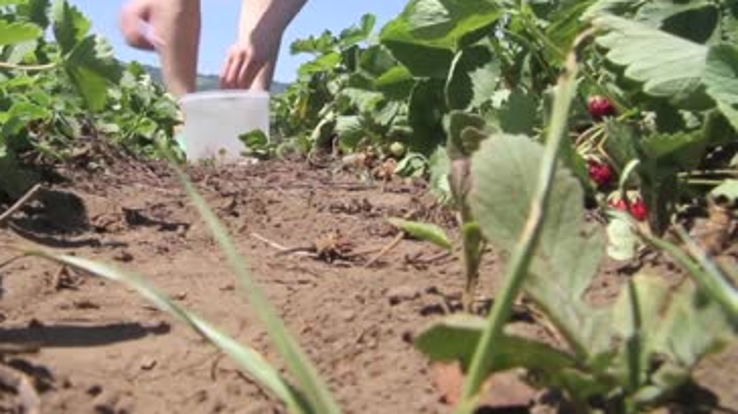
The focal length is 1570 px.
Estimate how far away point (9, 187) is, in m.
1.237
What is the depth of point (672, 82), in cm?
103.4
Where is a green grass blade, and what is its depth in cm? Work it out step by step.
Position in the image: (422, 232)
Endpoints: (388, 220), (453, 246)
Span in pixels = √((453 − 388)² + (246 − 220)²) = 70 px
Actual span ≈ 4.5 cm
Distance from the camera = focal length × actual span / span in pixels = 1570 × 4.5 / 70 = 100.9 cm
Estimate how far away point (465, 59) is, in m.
1.247
